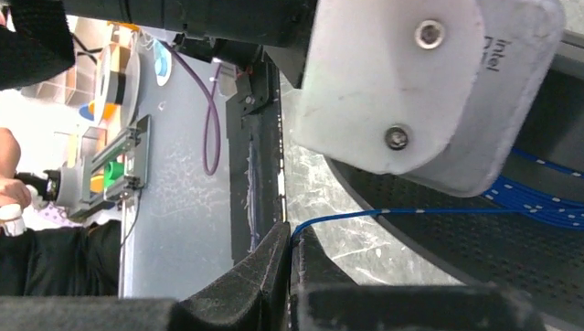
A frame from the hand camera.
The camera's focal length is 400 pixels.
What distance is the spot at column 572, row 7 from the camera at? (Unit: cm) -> 29.5 cm.
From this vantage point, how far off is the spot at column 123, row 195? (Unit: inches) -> 35.9 in.
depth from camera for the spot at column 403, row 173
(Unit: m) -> 0.080 m.
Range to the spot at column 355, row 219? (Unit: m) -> 0.419 m.
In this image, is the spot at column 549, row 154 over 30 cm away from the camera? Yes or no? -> No.
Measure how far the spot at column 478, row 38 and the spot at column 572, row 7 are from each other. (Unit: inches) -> 12.1 in.
